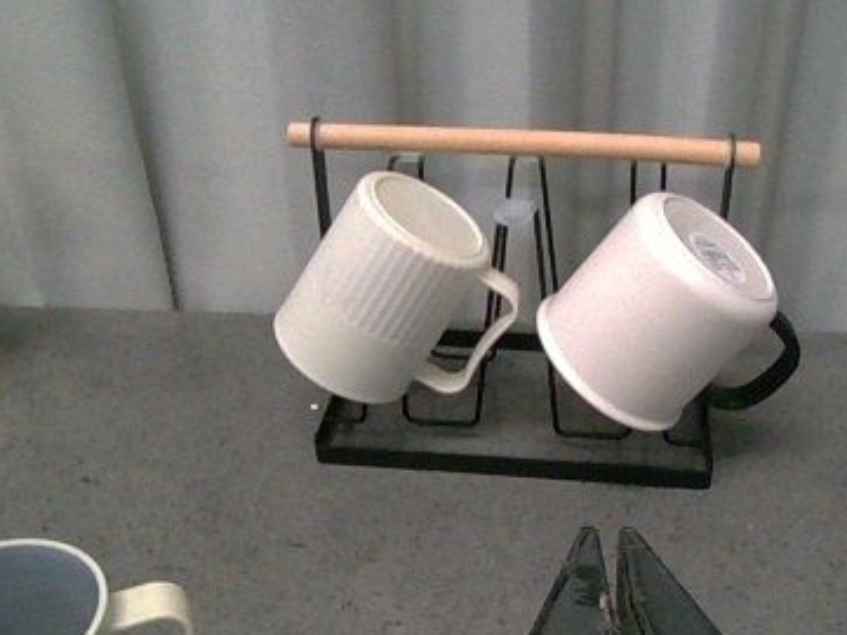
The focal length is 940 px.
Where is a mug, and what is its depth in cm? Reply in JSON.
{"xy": [676, 292], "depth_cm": 42.8}
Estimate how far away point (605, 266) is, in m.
0.45
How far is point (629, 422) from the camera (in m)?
0.46
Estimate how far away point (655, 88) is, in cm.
60.8
